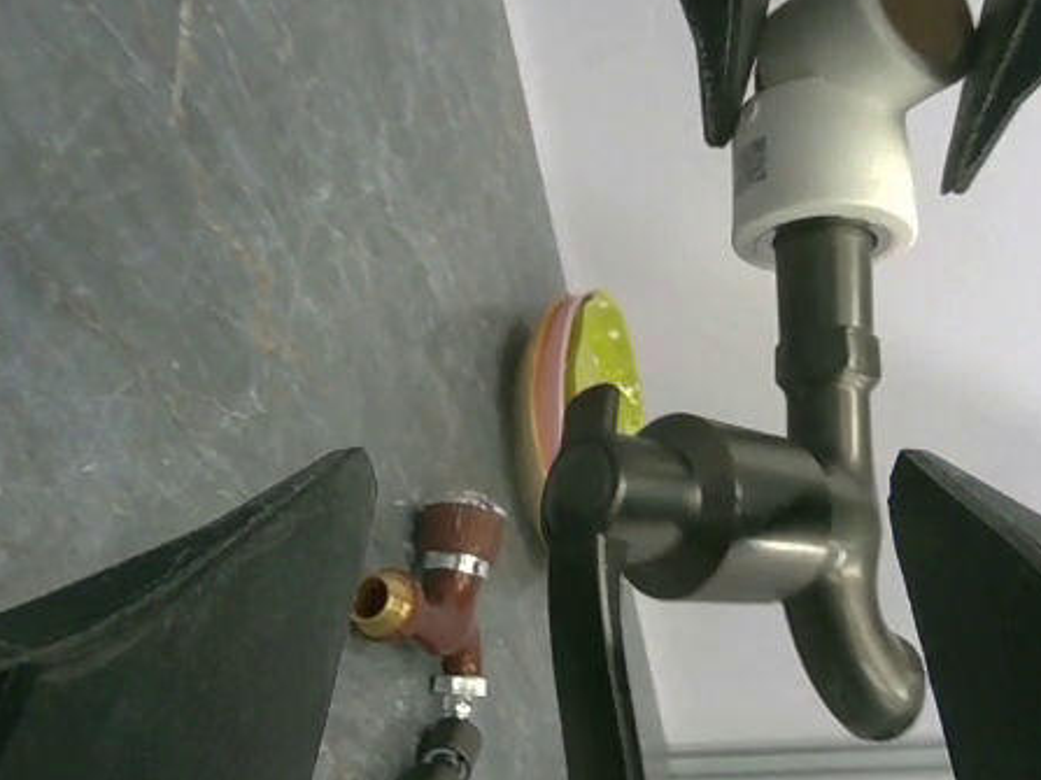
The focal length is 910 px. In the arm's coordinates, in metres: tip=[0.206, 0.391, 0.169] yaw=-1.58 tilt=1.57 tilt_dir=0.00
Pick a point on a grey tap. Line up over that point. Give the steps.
Grey tap: pixel (774, 499)
Where the gripper would land: (629, 464)
Offset right in the image ~ 0.004 m
Offset up in the image ~ -0.007 m
Image right, in the arm's axes = (cos(yaw), sin(yaw)) = (cos(-1.58), sin(-1.58)) = (-0.009, -1.000)
Image up, in the arm's axes = (-sin(yaw), cos(yaw)) = (1.000, -0.009)
Move = offset right * image right + offset up * image up = 0.004 * (-0.009, -1.000) + (-0.007) * (1.000, -0.009) = (-0.007, -0.004) m
Target = tip + move = (0.206, 0.391) + (-0.007, -0.004) = (0.199, 0.387) m
Length of the move = sqrt((-0.007)**2 + (-0.004)**2) = 0.008 m
Lined up before the move (within 0.02 m)? 0.008 < 0.02, so yes
